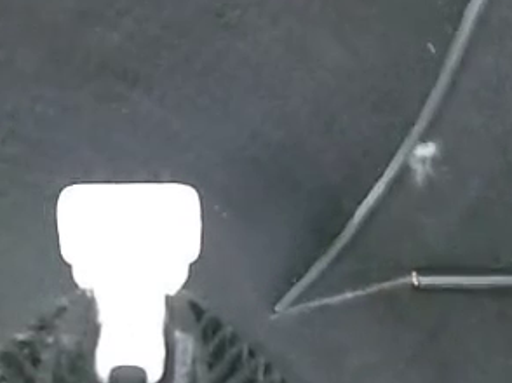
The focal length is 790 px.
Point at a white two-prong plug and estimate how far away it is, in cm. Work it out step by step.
Pixel: (129, 253)
Edge pixels: (128, 183), (128, 364)
Apparent span = 364 - 183 = 181 px
True span: about 3.0 cm
Distance from the camera = focal length * true span / apparent span = 790 * 3.0 / 181 = 13.1 cm
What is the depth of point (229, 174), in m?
0.21
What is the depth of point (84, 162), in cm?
20.4
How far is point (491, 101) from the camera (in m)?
0.22
